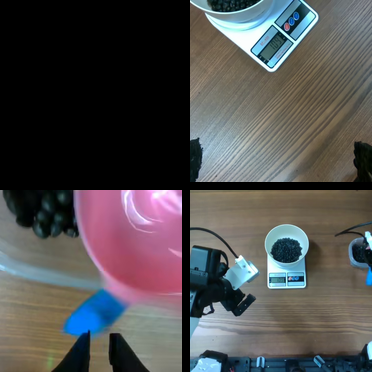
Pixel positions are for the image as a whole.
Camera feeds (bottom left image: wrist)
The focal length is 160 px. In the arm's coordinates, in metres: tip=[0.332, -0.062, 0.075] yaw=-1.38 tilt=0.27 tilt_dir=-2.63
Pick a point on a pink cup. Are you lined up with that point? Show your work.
Pink cup: at (174, 240)
Spot straight below the gripper: (95, 262)
Offset right in the image: about 0.073 m
Offset up in the image: about 0.021 m
Image right, in the arm's axes = (cos(yaw), sin(yaw)) = (cos(-1.38), sin(-1.38)) = (0.190, -0.982)
Image up, in the arm's axes = (-sin(yaw), cos(yaw)) = (0.982, 0.190)
Move = offset right * image right + offset up * image up = 0.073 * (0.190, -0.982) + 0.021 * (0.982, 0.190) = (0.034, -0.068) m
Goal = tip + move = (0.332, -0.062) + (0.034, -0.068) = (0.366, -0.130) m
Length of the move = sqrt(0.034^2 + (-0.068)^2) = 0.076 m
Lined up (within 0.02 m)? 0.076 >= 0.02, so no
